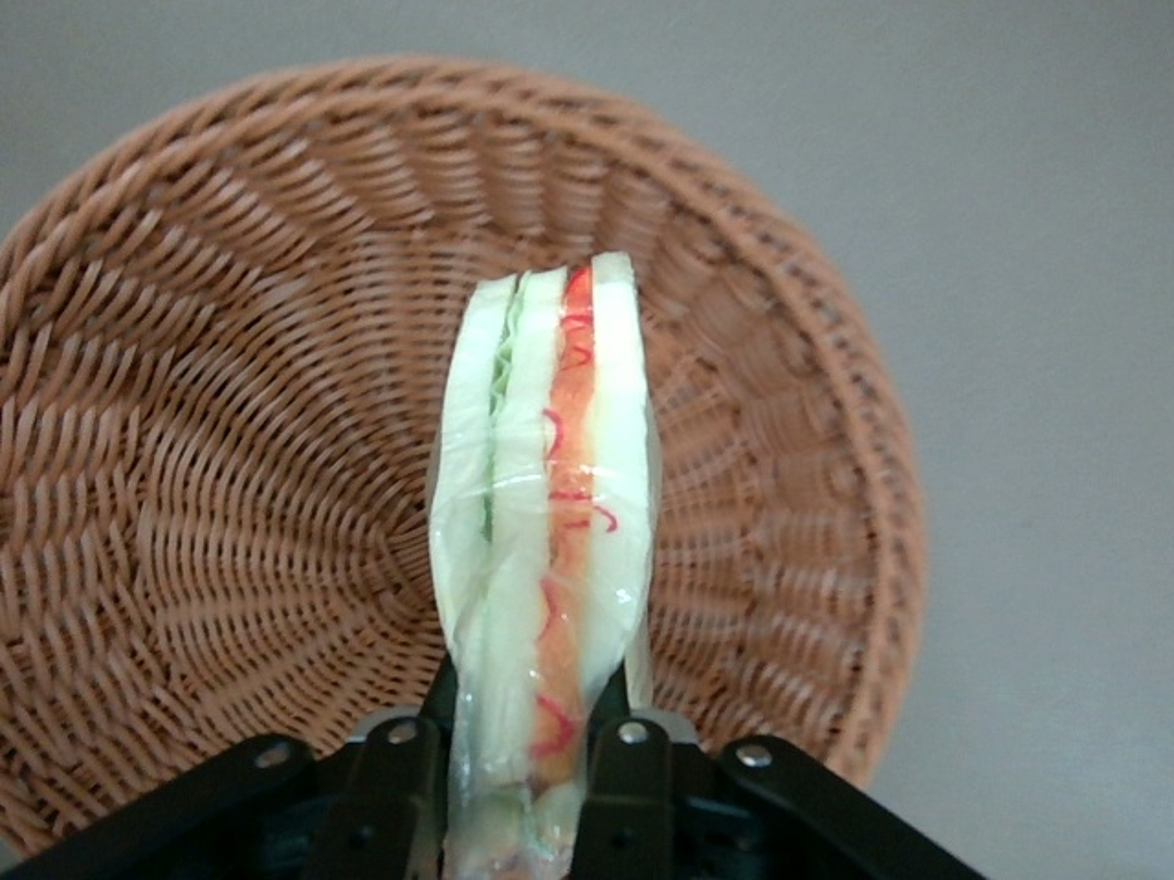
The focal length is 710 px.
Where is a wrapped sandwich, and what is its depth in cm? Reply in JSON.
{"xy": [545, 550], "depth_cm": 14.0}
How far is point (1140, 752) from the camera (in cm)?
29.0
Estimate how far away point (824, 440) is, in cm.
21.6
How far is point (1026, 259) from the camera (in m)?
0.267
